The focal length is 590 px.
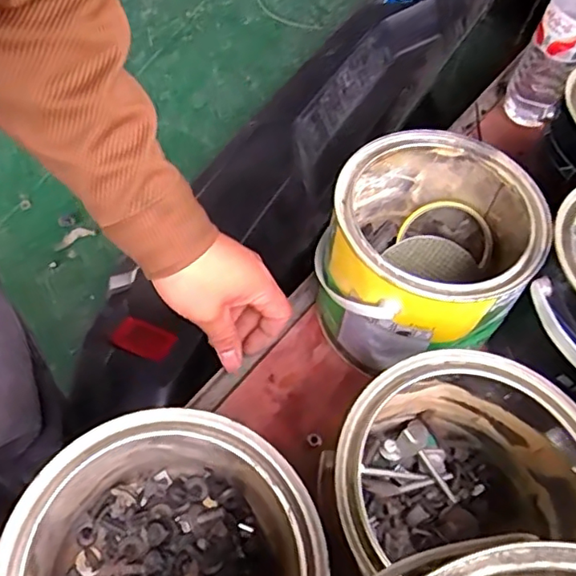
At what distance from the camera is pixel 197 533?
43.1cm

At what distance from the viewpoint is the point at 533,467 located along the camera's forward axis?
437mm

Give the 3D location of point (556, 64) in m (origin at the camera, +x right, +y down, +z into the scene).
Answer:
(0.297, -0.247, 0.634)

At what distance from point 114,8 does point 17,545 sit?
13.19 inches

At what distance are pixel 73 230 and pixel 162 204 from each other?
1.130 m

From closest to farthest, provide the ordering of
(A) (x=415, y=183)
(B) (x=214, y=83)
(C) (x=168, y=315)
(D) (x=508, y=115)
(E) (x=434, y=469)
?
(E) (x=434, y=469), (A) (x=415, y=183), (D) (x=508, y=115), (C) (x=168, y=315), (B) (x=214, y=83)

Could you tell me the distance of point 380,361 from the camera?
49.4cm

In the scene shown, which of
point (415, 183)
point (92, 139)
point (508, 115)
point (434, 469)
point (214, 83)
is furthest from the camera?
point (214, 83)

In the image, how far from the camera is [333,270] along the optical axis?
481 mm

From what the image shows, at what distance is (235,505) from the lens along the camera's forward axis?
1.444ft

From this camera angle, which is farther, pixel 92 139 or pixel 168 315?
pixel 168 315

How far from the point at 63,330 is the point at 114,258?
20.4 centimetres

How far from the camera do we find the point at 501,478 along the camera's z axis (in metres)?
0.472

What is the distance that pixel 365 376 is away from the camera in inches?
21.23

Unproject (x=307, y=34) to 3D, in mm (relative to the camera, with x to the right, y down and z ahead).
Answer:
(64, -824, 1857)

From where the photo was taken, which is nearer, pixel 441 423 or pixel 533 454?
pixel 533 454

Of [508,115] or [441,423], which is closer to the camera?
[441,423]

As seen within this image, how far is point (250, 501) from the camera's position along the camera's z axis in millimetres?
453

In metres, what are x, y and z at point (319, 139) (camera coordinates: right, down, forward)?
(0.061, -0.290, 1.122)

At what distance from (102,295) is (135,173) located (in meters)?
1.039

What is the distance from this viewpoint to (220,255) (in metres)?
0.467

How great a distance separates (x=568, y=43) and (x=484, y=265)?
0.262 metres

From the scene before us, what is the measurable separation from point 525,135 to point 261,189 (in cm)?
50.2
